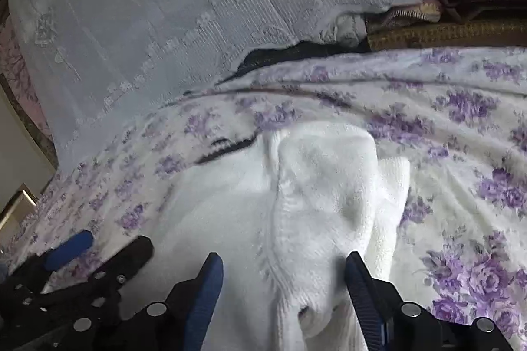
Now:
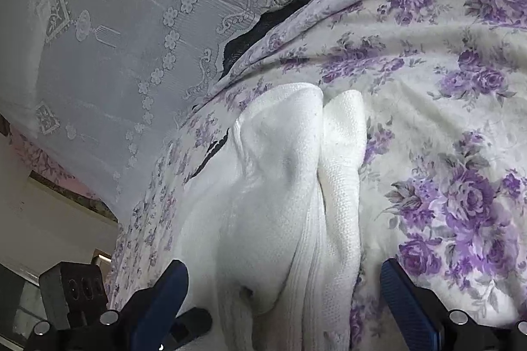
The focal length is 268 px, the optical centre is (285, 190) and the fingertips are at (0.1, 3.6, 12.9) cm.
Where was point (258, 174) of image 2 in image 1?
[298, 197]
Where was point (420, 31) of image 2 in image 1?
[471, 135]
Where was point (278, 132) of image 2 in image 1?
[338, 169]
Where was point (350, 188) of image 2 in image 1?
[393, 244]
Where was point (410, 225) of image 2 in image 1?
[442, 287]
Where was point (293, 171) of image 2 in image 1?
[356, 213]
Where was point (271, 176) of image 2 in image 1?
[319, 206]
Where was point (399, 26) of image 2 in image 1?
[450, 122]
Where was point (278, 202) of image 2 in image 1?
[344, 239]
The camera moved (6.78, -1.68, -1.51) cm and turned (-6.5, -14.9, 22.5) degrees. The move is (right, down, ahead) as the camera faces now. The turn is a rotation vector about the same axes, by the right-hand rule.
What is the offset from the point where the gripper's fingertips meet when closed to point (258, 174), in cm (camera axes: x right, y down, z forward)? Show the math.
Same point in image 1: (298, 197)
Lens distortion: small
Without the rotation = (298, 197) rotated by (6.5, 14.9, -22.5) degrees = (365, 147)
Parallax in x = 365 - 258 = 107 px
Pixels from centre = 365 - 285 = 80 px
Depth = (focal length * move right - pixels from centre * move ahead) / parallax = (268 * 6.78 - 80 * (-1.51)) / 107 = (1817.04 - (-120.8)) / 107 = 1937.84 / 107 = 18.1 cm
Right of the camera = (x - centre x) * depth / focal length = (258 - 285) * 18.1 / 268 = -1.8 cm
Down from the camera = (y - centre y) * depth / focal length = (174 - 190) * 18.1 / 268 = -1.1 cm
From the fingertips = (right, down, depth) - fingertips = (-1.8, -1.1, 18.1) - (0.1, 3.6, 12.9) = (-1.9, -4.7, 5.2) cm
If I closed now, would that point be between the fingertips? no
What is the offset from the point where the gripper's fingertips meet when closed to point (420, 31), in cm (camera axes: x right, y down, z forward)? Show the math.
Same point in image 1: (471, 135)
Lens distortion: too large to triangulate
Estimated depth: about 14.9 cm
Right of the camera: about 9.8 cm
Down from the camera: about -11.5 cm
From the fingertips = (right, down, depth) - fingertips = (9.8, -11.5, 14.9) - (0.1, 3.6, 12.9) = (9.7, -15.1, 2.0) cm
If I closed now, would that point be between the fingertips? no
